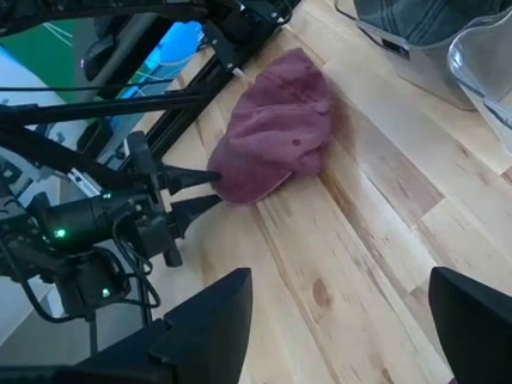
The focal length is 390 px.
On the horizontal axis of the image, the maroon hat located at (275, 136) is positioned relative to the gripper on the left.
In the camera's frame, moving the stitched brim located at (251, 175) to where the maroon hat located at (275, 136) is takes 0.03 m to the right, 0.04 m up and 0.03 m back.
